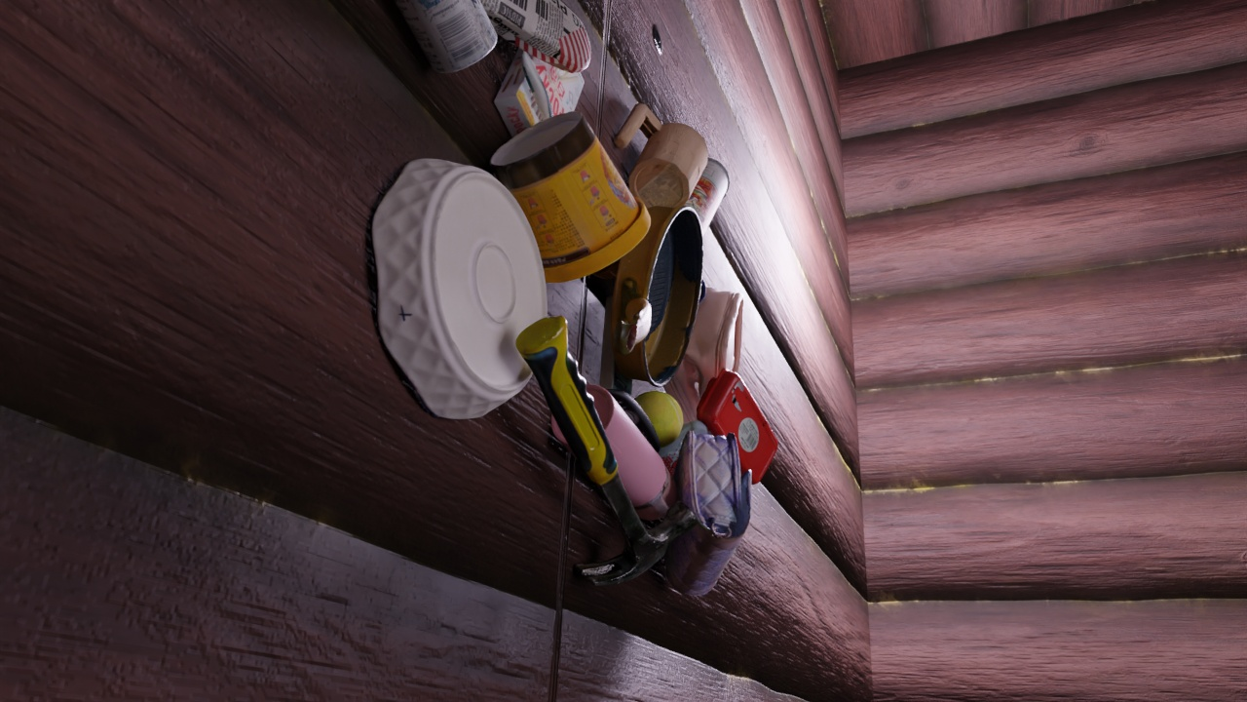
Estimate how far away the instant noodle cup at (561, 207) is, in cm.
79.7
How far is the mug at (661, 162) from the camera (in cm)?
112.6
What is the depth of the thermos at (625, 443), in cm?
89.7
